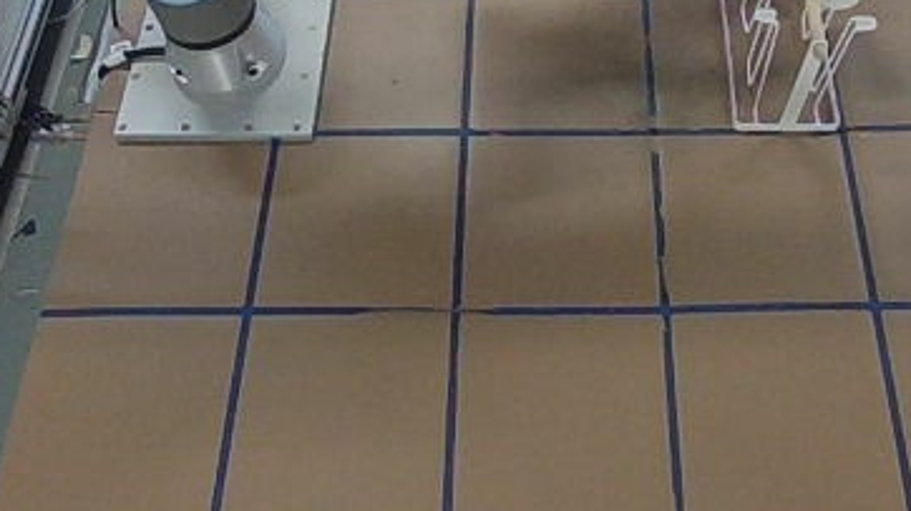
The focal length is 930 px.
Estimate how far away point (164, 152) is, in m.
1.171
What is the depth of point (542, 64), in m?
1.235
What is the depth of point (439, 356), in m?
1.036
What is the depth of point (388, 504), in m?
0.958
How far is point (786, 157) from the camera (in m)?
1.156
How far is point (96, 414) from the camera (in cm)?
100.7
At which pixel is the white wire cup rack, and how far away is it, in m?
(783, 51), 1.237 m
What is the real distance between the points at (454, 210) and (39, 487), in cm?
52.9
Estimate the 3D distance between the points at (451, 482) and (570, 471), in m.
0.124
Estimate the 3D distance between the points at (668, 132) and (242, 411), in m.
0.600
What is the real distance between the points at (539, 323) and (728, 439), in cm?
24.1
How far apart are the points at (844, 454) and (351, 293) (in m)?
0.572
